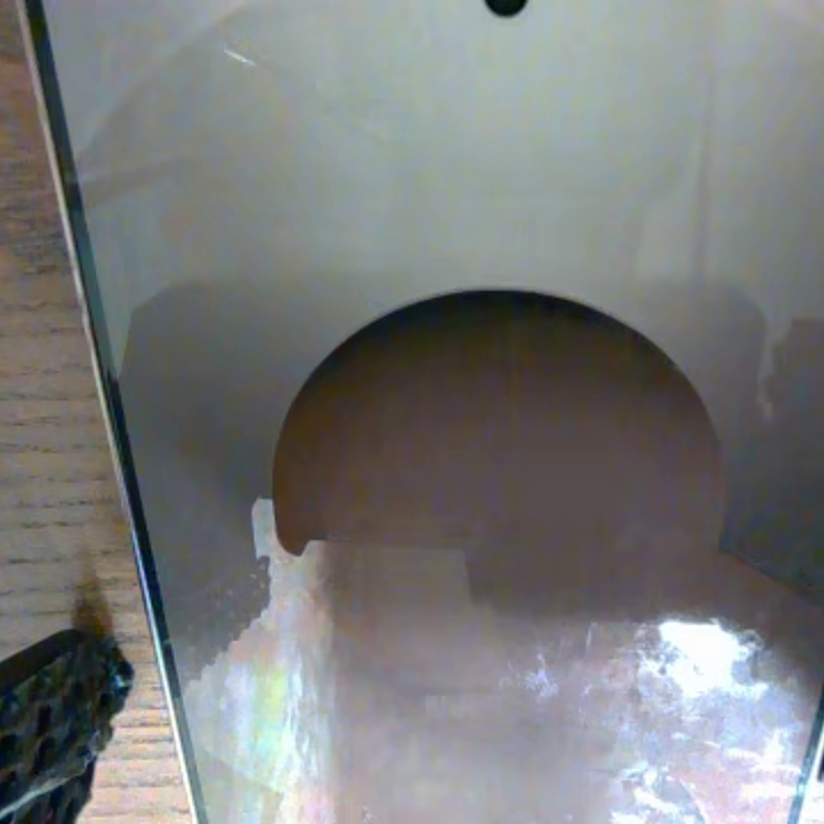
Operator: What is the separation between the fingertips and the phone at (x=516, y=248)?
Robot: Around 5.5 centimetres.
